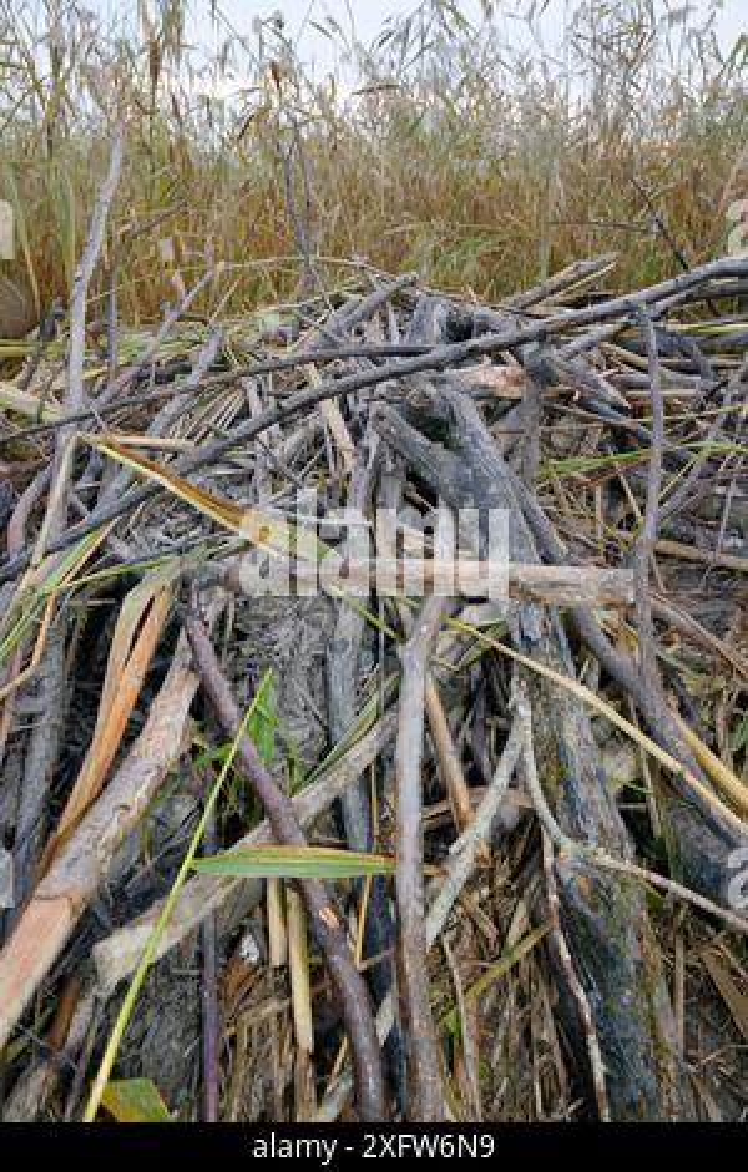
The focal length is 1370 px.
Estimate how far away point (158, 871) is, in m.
1.35
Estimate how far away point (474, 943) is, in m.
1.36
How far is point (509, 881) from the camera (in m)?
1.40
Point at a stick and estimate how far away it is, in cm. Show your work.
Pixel: (310, 888)
Edges: (190, 609), (385, 1118)
Size in pixels = √((385 − 190)² + (1118 − 609)²) = 545 px
True size ≈ 50.0 cm
Depth = focal length × true size / size in pixels = 1370 × 50.0 / 545 = 125.7 cm
